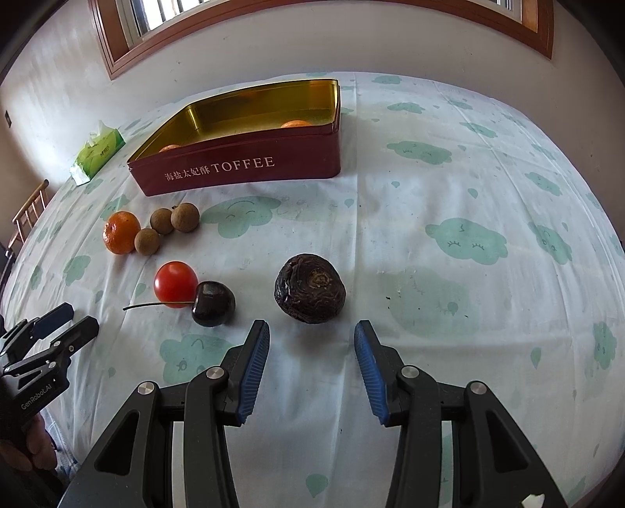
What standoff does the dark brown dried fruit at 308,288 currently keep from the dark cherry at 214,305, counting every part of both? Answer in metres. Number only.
0.026
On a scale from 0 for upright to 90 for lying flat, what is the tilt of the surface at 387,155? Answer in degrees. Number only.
90
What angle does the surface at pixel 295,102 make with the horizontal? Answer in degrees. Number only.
85
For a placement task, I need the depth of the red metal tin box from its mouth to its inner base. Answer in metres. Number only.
0.048
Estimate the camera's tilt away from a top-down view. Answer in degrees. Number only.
36
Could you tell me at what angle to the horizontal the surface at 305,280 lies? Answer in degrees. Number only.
25
